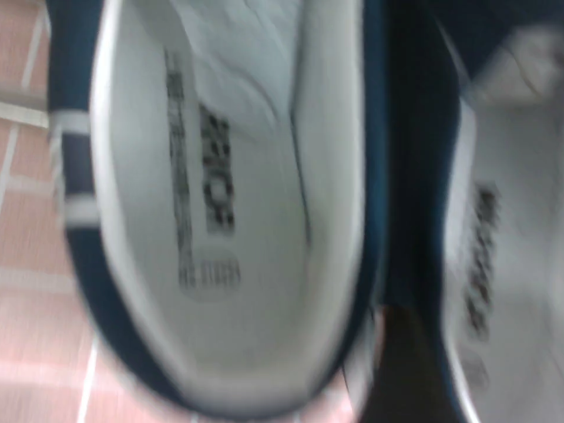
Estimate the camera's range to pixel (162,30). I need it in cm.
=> 12.6 centimetres
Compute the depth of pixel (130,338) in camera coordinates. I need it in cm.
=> 10.0 centimetres
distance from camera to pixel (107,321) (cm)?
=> 10.1 centimetres
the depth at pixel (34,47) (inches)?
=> 9.0 inches
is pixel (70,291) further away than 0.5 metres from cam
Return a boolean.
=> False
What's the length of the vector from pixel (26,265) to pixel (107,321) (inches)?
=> 5.6 inches
